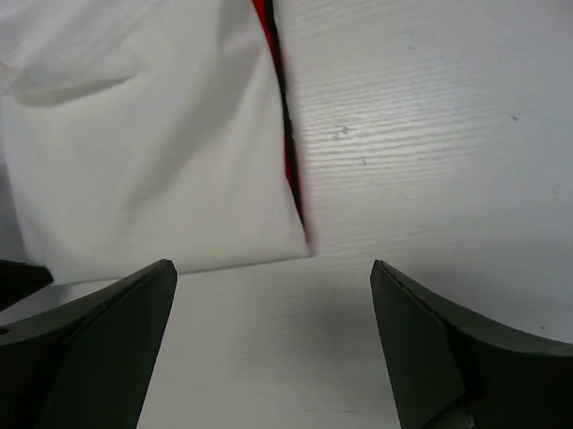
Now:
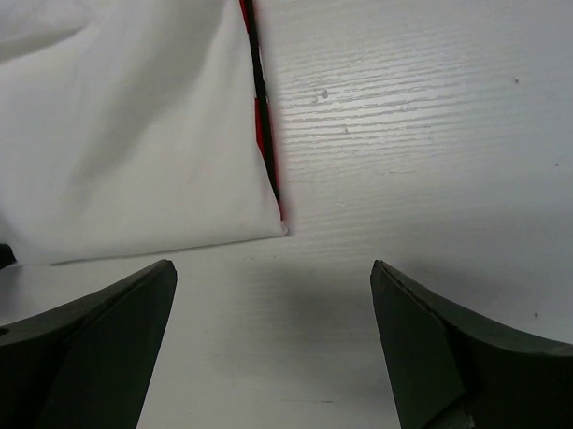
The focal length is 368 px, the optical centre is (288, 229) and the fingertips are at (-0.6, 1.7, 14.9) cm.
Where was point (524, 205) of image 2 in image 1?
[527, 228]
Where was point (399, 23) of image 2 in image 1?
[410, 69]
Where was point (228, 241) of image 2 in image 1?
[257, 261]
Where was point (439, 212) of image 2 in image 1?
[450, 234]
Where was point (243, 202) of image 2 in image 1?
[271, 226]
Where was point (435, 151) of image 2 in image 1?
[444, 180]
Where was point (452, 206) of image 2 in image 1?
[461, 228]
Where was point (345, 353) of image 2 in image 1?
[366, 364]
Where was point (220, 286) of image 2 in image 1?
[248, 302]
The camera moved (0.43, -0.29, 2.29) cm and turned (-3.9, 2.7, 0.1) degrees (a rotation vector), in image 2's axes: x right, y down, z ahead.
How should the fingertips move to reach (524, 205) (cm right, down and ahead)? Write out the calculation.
In image 1: (527, 228)
Lens distortion: small
Without the rotation = (527, 228) rotated by (3.9, -2.7, -0.1) degrees = (504, 203)
Parallax in x = 504 − 524 = -20 px
Pixels from centre = 504 − 288 = 216 px
Depth = (focal length × move right − pixels from centre × move ahead) / parallax = (368 × 0.43 − 216 × 2.29) / (-20) = (158.24 − 494.64) / (-20) = -336.4 / (-20) = 16.8 cm
Right of the camera ≈ 10.9 cm
Down from the camera ≈ -1.2 cm
From the fingertips = (right, down, depth) − fingertips = (10.9, -1.2, 16.8) − (-0.6, 1.7, 14.9) = (11.5, -2.9, 1.9) cm
Between the fingers? no
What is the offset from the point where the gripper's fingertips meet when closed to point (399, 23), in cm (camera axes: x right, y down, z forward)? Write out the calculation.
In image 1: (410, 69)
Lens distortion: small
Without the rotation = (410, 69) rotated by (3.9, -2.7, -0.1) degrees = (394, 41)
Parallax in y = 41 − 23 = 18 px
Pixels from centre = 41 − 229 = -188 px
Depth = (focal length × move down − pixels from centre × move ahead) / parallax = (368 × (-0.29) − (-188) × 2.29) / 18 = (-106.72 − (-430.52)) / 18 = 323.8 / 18 = 18.0 cm
Right of the camera = (x − centre x) × depth / focal length = (399 − 288) × 18.0 / 368 = 5.4 cm
Down from the camera = (y − centre y) × depth / focal length = (23 − 229) × 18.0 / 368 = -10.1 cm
From the fingertips = (right, down, depth) − fingertips = (5.4, -10.1, 18.0) − (-0.6, 1.7, 14.9) = (6.0, -11.8, 3.1) cm
Between the fingers? no
